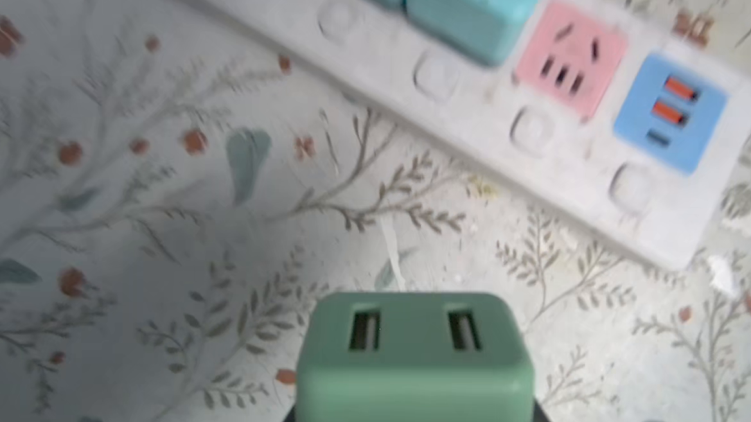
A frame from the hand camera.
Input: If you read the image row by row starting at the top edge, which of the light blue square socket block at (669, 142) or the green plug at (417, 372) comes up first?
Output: The light blue square socket block
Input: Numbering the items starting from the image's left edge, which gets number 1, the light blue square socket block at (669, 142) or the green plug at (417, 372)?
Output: The green plug
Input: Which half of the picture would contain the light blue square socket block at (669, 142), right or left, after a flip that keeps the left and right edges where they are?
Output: Right
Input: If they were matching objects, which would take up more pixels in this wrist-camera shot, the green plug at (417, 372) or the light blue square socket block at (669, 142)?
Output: The green plug
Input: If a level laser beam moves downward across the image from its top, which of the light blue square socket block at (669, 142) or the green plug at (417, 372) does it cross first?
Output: The light blue square socket block
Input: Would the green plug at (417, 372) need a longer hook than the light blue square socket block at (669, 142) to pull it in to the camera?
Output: No
